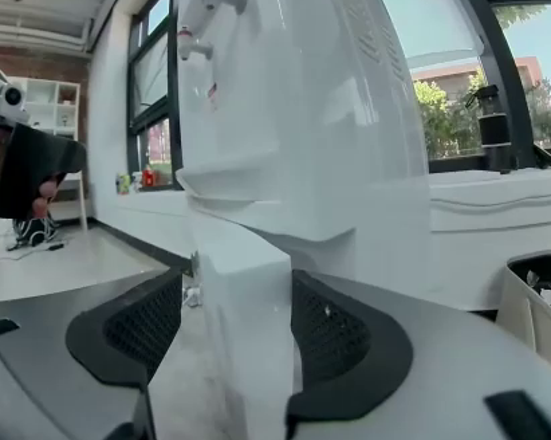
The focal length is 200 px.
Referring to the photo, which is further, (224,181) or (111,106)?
(111,106)

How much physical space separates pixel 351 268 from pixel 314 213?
0.212 feet

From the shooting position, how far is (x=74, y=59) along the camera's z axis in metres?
1.409

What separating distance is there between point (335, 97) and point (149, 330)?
0.166m

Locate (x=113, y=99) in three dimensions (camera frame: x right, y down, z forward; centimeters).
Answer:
(-163.4, -117.4, 140.2)

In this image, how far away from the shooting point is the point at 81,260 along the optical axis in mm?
956

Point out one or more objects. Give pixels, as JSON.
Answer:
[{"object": "white water dispenser", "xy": [299, 75]}]

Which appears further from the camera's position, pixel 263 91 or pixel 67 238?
pixel 67 238

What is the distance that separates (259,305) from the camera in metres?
0.104

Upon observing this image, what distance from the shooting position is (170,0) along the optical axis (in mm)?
897

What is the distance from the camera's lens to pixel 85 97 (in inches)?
67.31

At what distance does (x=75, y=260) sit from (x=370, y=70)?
1.638m

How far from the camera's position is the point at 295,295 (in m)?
0.107

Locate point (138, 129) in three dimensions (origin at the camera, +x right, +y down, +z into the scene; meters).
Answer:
(-1.308, -0.840, 1.531)

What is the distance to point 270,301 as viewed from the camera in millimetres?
107

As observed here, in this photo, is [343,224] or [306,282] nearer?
[306,282]

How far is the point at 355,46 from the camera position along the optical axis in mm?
144

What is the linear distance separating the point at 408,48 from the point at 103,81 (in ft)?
8.299
